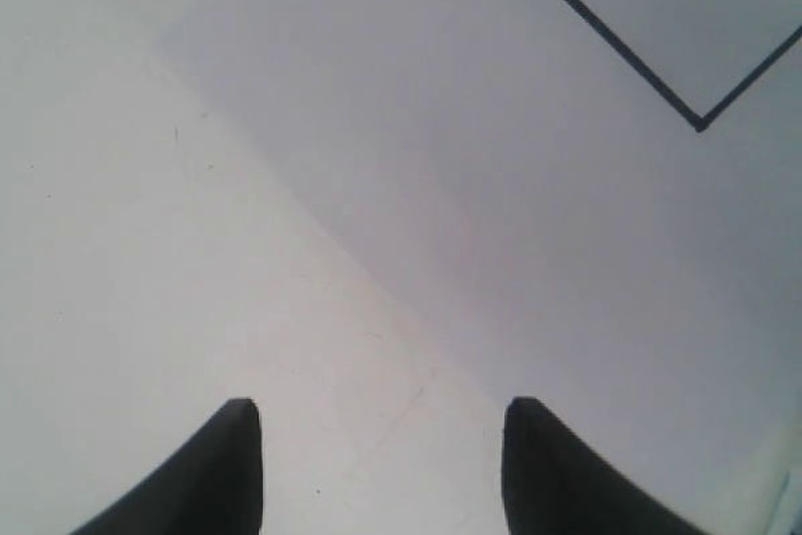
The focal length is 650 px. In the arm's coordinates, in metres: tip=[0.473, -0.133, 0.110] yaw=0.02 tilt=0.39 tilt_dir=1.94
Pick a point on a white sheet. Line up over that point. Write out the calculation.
White sheet: at (550, 247)
Where the gripper would land: (414, 376)
Gap right in the picture ≈ 0.040 m
Gap up in the picture ≈ 0.040 m
Picture right, in the arm's axes = (cos(yaw), sin(yaw)) = (cos(0.02), sin(0.02)) = (1.000, 0.020)
Picture up, in the arm's axes = (-sin(yaw), cos(yaw)) = (-0.020, 1.000)
Move = gap right × picture right + gap up × picture up = 0.040 × (1.000, 0.020) + 0.040 × (-0.020, 1.000) = (0.039, 0.041) m
Target = tip + move = (0.473, -0.133) + (0.039, 0.041) = (0.512, -0.092) m
Distance to move = √(0.039² + 0.041²) = 0.057 m
Lined up already (within 0.02 m)? 0.057 ≥ 0.02, so no
